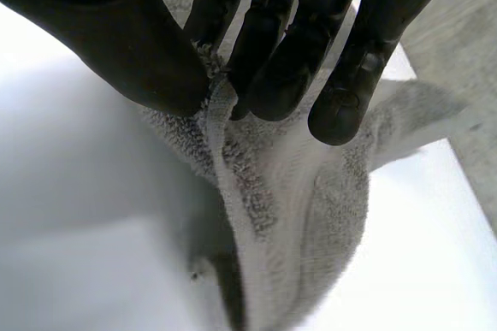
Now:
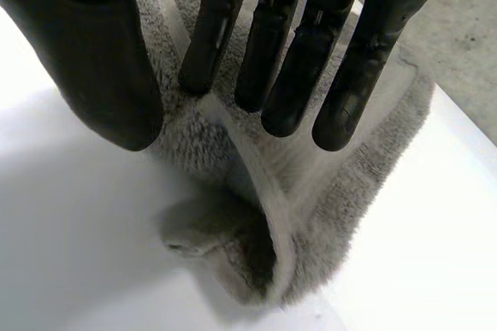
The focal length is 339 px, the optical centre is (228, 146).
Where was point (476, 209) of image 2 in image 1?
out of view
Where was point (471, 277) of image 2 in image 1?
out of view
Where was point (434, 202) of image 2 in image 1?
[406, 330]
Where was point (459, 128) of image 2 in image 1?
[469, 232]
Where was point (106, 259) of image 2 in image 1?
out of view
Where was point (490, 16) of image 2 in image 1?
out of view
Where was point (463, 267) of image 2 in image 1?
out of view
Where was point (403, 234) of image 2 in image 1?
out of view
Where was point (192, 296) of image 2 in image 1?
out of view
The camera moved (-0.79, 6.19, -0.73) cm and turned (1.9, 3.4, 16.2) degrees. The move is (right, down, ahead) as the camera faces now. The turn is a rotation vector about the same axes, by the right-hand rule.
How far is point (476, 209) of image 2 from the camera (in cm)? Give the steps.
In image 1: out of view, so can't triangulate
Depth ≈ 30.4 cm
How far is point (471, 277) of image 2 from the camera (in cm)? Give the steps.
In image 1: out of view, so can't triangulate
Depth ≈ 22.2 cm
